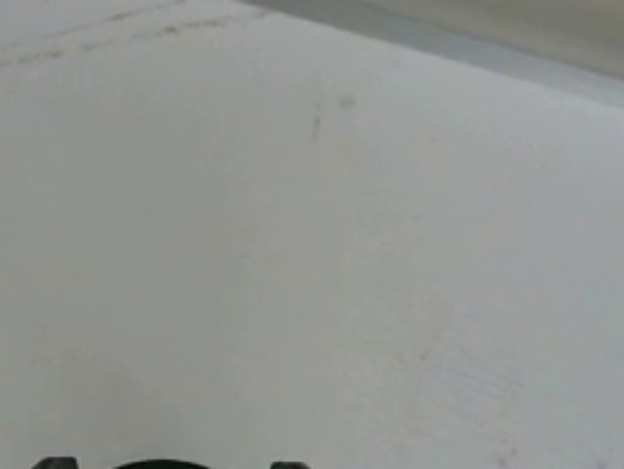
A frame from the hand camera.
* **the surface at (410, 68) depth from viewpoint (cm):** 52.6
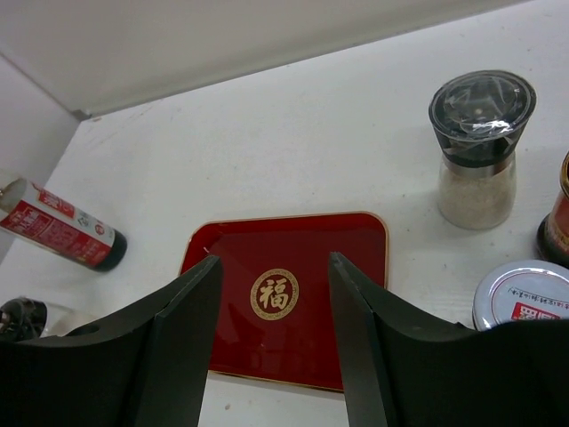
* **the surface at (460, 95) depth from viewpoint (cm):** 23.6
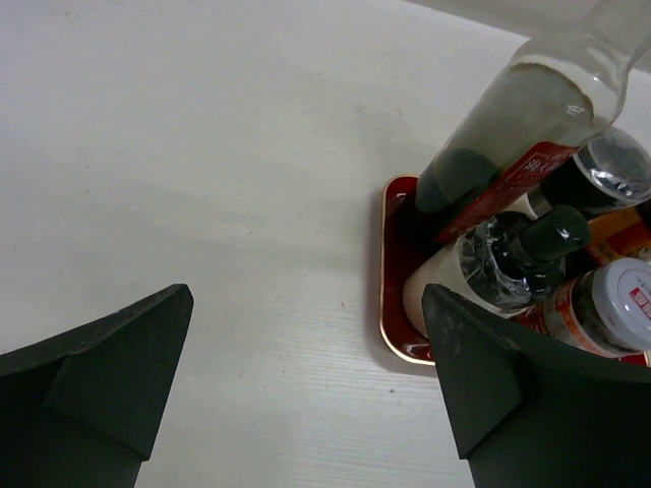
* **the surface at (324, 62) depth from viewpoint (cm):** 42.6
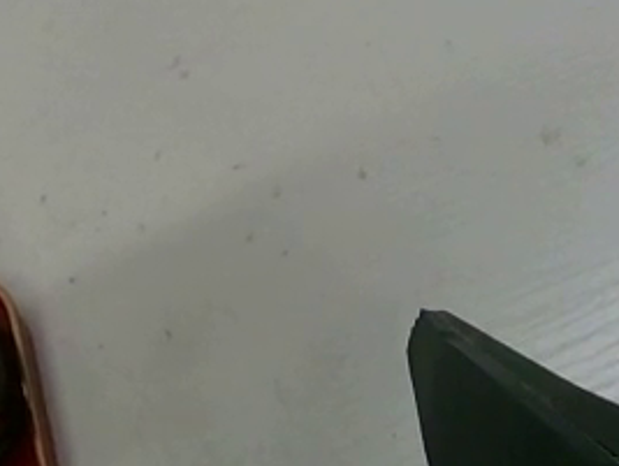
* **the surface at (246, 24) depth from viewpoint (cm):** 35.9
